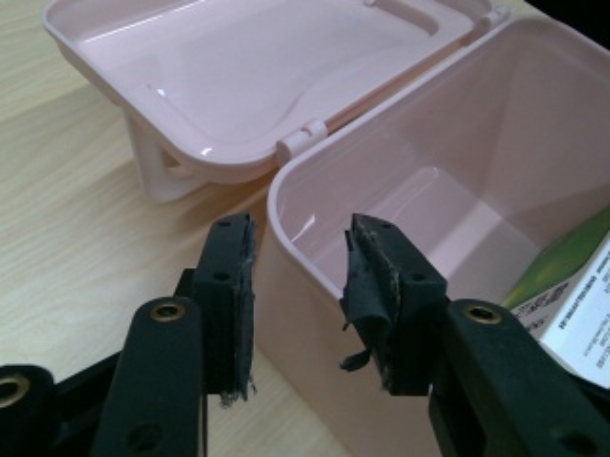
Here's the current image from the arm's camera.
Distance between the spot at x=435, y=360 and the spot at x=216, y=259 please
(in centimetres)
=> 4.7 cm.
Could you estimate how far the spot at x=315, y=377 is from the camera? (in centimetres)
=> 20.0 cm.
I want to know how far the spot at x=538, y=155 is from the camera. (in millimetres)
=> 282 mm.
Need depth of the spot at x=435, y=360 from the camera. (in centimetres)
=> 8.1 cm.
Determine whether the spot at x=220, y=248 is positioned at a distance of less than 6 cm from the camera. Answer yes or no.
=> No.
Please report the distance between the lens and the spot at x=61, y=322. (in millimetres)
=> 220 mm.
